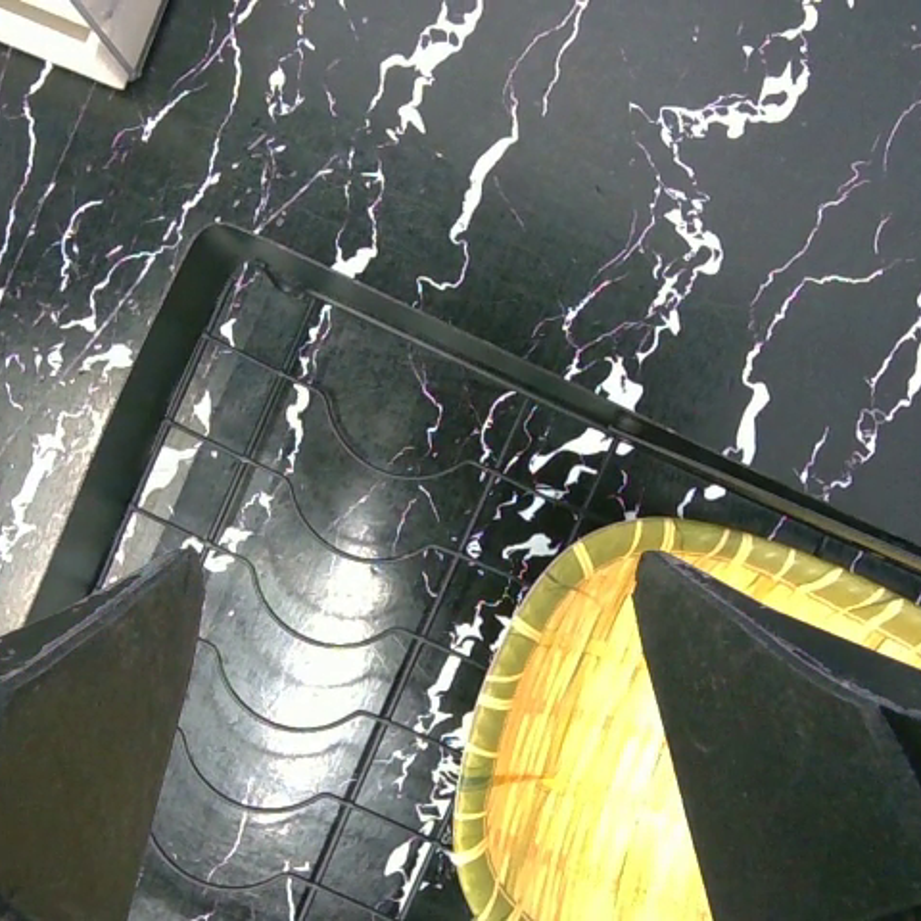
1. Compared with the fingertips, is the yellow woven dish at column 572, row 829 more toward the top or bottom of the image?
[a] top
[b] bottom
b
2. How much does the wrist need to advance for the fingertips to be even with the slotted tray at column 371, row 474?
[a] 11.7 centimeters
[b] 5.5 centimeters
a
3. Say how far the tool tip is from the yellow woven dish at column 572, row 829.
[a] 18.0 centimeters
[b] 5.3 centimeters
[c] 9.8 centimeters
a
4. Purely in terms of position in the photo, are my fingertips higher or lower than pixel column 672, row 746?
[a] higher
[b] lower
a
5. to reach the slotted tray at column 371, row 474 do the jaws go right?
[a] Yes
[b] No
b
